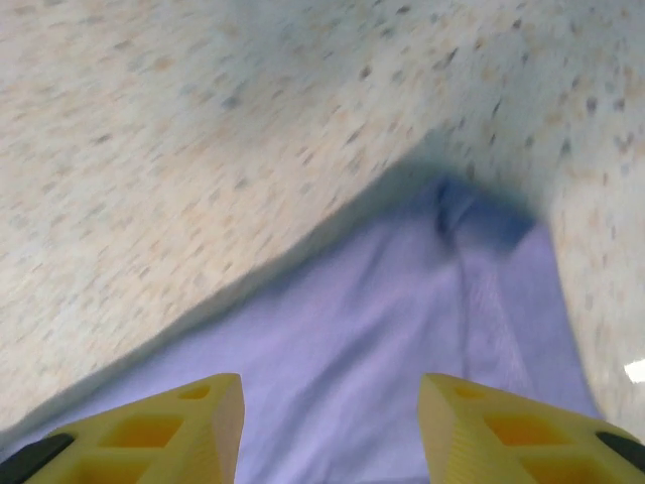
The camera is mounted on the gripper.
For the point at (566, 393) versus the point at (198, 411), the deeper object is the point at (566, 393).
As the crow flies, the point at (97, 436) to the point at (410, 213) is 9.4 centimeters.
Looking through the camera, the point at (97, 436) is about 6.4 centimeters away.
Seen from the camera, the point at (576, 89) lies at a depth of 9.6 centimeters.
The point at (270, 225) and the point at (26, 149) are 11.2 centimeters apart.
The distance of the point at (566, 393) from the point at (198, 411) is about 11.4 centimeters.
The distance between the camera and the point at (410, 213) comes out to 11.9 centimeters.
Of the point at (26, 149) and the point at (270, 225), the camera is farther from the point at (26, 149).
